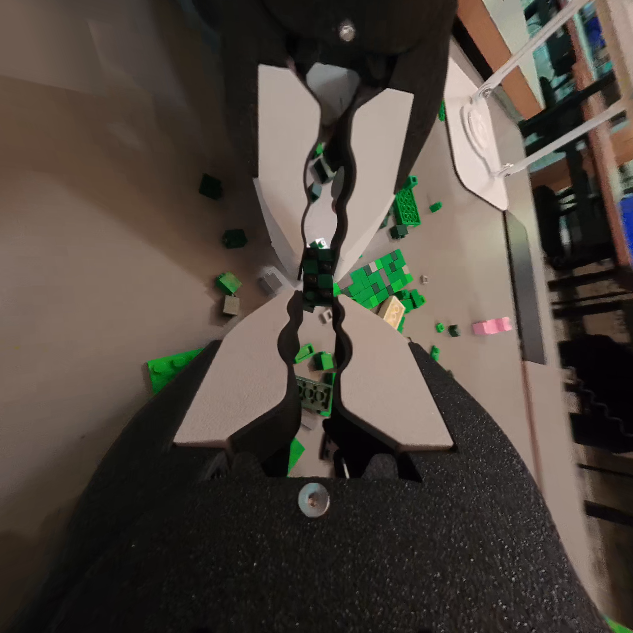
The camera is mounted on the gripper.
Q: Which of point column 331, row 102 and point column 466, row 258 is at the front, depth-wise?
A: point column 331, row 102
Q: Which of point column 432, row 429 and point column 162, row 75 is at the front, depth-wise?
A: point column 432, row 429
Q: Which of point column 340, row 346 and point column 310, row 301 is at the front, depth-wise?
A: point column 340, row 346
